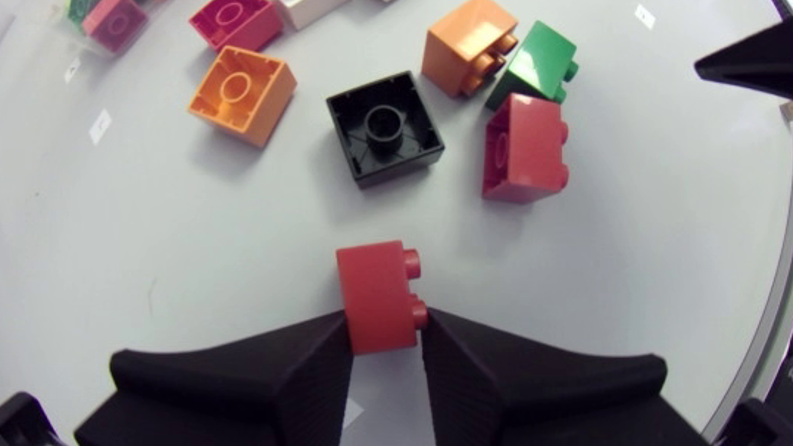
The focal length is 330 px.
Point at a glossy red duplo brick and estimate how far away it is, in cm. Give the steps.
Location: (378, 293)
Endpoints: (344, 302), (410, 292)
Apparent span = sqrt((410 - 344)^2 + (302 - 292)^2) = 67 px
Real span ≈ 1.9 cm
Distance = focal length * real span / apparent span = 330 * 1.9 / 67 = 9.4 cm
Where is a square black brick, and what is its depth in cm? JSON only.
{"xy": [386, 127], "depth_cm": 11.6}
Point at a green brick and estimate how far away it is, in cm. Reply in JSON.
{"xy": [540, 64], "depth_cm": 9.9}
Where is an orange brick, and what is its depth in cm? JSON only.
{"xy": [468, 41], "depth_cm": 10.0}
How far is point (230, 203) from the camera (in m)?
0.128
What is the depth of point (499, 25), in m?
0.100
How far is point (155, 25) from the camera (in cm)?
13.7
